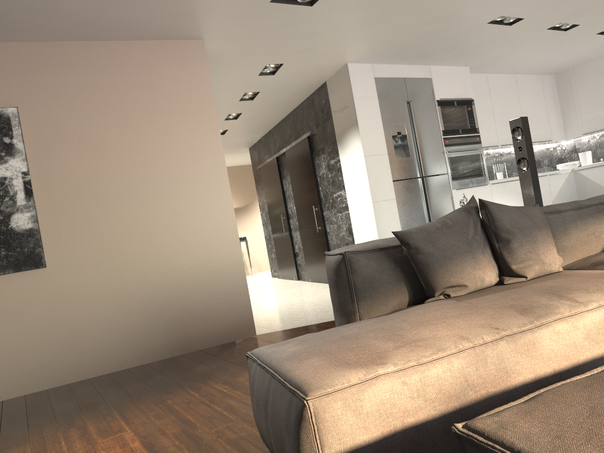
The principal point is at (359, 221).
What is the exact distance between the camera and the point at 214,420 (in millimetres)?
2411

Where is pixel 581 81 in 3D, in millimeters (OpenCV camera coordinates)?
(3350, -2107, 7795)

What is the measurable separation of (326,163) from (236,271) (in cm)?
265

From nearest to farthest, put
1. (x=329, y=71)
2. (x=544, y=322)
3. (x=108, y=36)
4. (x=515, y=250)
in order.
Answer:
(x=544, y=322)
(x=515, y=250)
(x=108, y=36)
(x=329, y=71)

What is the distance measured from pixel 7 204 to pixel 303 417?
3332 mm

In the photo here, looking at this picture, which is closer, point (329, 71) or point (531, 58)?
point (329, 71)

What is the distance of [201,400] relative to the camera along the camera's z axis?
109 inches

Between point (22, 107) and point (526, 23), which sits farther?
point (526, 23)

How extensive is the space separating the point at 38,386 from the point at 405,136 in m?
4.26

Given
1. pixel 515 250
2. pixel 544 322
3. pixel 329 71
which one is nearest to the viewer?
pixel 544 322

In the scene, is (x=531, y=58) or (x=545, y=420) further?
(x=531, y=58)

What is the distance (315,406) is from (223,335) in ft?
10.2

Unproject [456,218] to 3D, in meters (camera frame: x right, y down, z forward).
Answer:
(0.42, -0.01, 2.26)

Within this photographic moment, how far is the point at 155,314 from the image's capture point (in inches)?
158

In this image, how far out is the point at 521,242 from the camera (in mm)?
2211

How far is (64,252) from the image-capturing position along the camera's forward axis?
3.79m

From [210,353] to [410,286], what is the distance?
90.0 inches

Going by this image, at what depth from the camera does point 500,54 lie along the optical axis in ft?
21.0

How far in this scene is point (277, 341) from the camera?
3.91 meters

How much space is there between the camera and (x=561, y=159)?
859 cm

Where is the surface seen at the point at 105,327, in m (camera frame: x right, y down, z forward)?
(-1.89, 0.79, 3.87)

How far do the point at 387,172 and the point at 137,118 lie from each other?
271 cm

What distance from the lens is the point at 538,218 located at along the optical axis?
2401 mm
